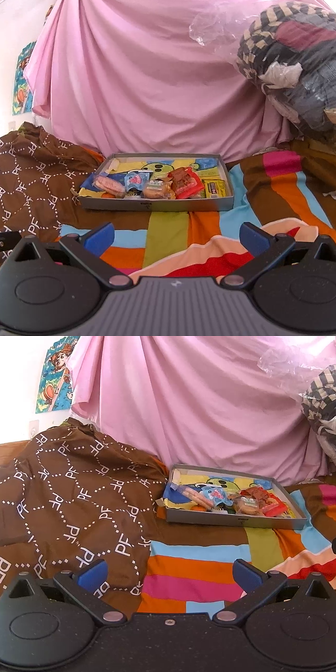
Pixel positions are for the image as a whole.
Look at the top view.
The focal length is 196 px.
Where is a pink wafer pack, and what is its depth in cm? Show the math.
Pixel: (109, 184)
Edge pixels: (93, 178), (125, 193)
Apparent size = √((125 - 93)² + (193 - 178)²) = 35 px
Physical size ≈ 8.0 cm
Distance from the camera = focal length · physical size / apparent size = 196 · 8.0 / 35 = 44.8 cm
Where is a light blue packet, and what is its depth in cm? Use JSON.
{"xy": [135, 179], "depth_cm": 48.1}
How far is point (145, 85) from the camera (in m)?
0.590
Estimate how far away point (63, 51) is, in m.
0.539
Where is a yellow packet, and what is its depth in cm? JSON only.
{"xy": [214, 188], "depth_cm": 45.5}
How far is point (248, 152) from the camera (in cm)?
58.4
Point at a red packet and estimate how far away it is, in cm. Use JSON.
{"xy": [186, 182], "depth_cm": 44.2}
